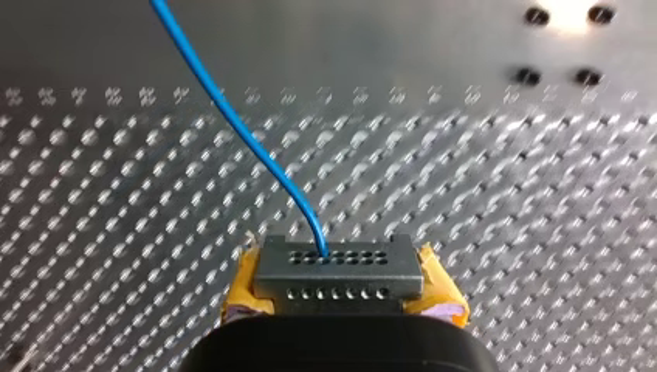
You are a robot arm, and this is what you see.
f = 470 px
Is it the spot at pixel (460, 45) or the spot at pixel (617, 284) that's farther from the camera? the spot at pixel (617, 284)
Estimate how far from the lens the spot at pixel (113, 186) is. 0.291 m
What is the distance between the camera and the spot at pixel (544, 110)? 0.250 m
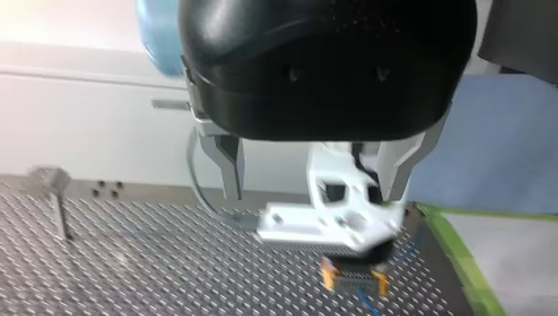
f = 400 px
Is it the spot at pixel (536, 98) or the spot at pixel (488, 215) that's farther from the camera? the spot at pixel (536, 98)
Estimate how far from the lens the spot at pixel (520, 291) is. 0.572 m
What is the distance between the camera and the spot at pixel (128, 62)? 1.145 m
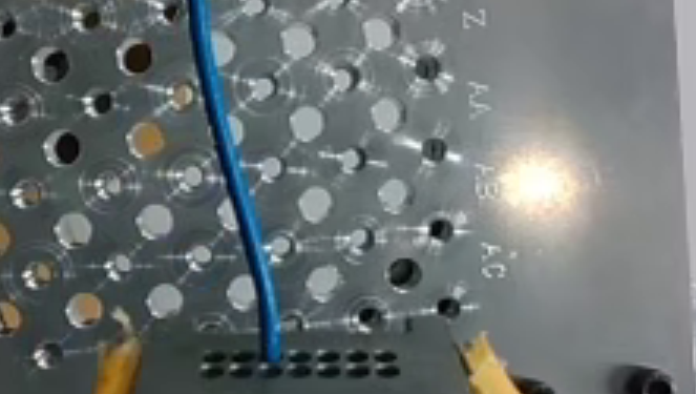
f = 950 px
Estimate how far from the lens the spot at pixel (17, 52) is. 0.224 m
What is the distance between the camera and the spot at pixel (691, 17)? 0.260 m
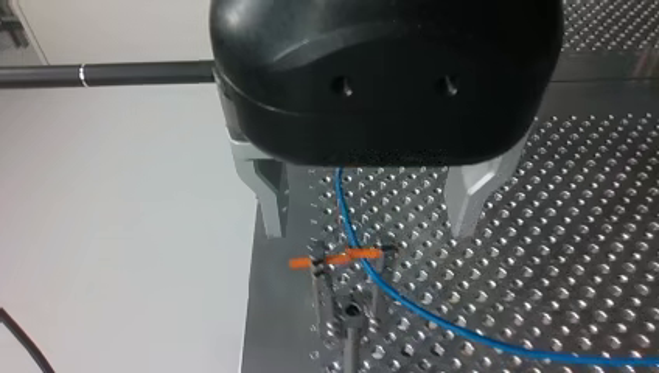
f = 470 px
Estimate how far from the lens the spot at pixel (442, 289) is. 0.353 m
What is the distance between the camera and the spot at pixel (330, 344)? 0.326 m
